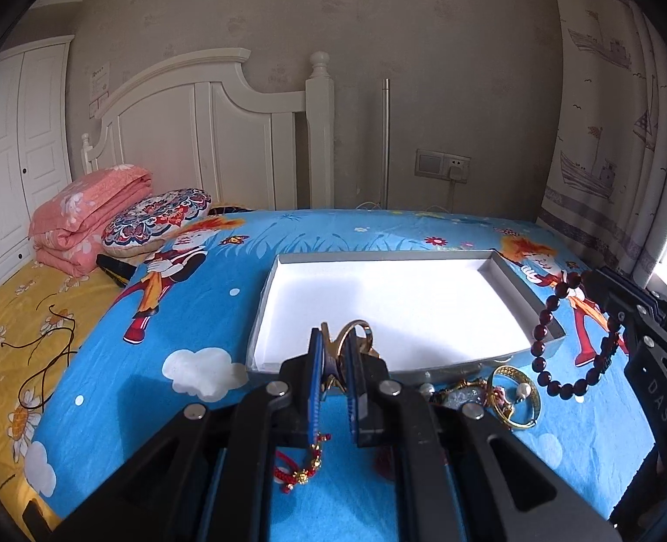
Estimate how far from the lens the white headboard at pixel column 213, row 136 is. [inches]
32.1in
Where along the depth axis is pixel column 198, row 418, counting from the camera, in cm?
5.9cm
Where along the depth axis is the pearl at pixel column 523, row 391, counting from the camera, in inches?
6.6in
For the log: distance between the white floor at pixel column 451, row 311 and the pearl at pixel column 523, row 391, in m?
0.121m
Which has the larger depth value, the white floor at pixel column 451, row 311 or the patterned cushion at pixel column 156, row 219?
The patterned cushion
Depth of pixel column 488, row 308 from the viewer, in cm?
26.9cm
